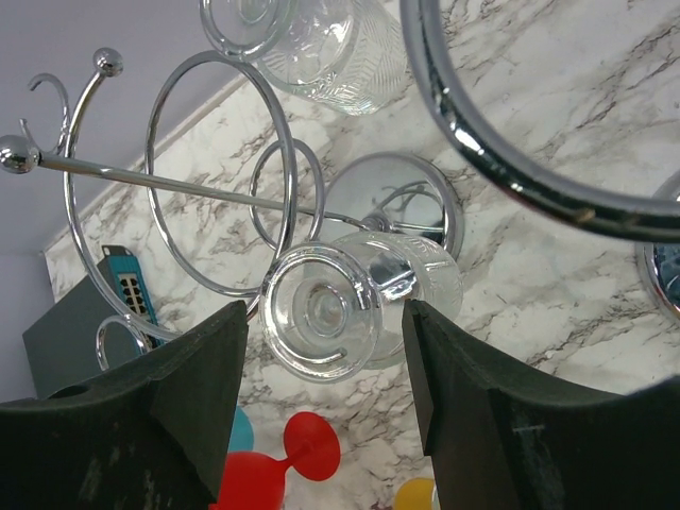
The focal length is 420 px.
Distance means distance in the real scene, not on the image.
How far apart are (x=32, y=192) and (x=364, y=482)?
60.6cm

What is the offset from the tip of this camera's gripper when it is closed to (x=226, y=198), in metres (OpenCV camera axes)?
(-0.061, -0.054, 0.089)

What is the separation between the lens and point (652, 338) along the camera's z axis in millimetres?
303

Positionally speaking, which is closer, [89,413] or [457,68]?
[89,413]

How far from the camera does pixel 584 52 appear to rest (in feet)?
1.05

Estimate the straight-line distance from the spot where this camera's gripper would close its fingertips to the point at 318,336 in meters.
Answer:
0.02

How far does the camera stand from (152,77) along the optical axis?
47.0cm

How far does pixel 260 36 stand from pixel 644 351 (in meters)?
0.33

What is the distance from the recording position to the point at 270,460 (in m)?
0.37

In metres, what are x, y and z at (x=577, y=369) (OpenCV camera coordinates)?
(0.186, 0.088, 0.327)

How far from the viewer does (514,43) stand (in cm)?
34.7

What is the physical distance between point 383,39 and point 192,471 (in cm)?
22.5

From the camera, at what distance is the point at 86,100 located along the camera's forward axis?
0.21 meters

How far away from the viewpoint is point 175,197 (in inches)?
22.29

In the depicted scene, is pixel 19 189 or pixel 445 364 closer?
pixel 445 364

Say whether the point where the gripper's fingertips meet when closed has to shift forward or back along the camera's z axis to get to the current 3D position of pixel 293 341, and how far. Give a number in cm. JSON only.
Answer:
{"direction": "forward", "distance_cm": 1.9}

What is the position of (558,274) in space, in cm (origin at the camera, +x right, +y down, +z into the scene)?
(17.3, 1.3, 33.3)

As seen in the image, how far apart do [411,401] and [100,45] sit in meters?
0.47

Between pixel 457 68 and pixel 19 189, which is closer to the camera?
pixel 457 68

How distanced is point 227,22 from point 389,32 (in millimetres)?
96

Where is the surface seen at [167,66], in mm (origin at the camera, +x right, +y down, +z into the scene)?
(-198, -215, 464)

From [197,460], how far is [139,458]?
1.21 inches

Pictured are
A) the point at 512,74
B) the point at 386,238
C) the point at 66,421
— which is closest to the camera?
the point at 66,421

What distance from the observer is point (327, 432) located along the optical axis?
1.454ft

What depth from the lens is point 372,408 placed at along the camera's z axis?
41.9 centimetres

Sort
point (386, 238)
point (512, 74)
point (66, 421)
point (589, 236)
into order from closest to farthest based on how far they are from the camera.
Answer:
point (66, 421) < point (386, 238) < point (589, 236) < point (512, 74)

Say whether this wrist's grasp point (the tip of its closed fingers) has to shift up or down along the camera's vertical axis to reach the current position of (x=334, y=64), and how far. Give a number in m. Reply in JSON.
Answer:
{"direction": "up", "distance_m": 0.117}
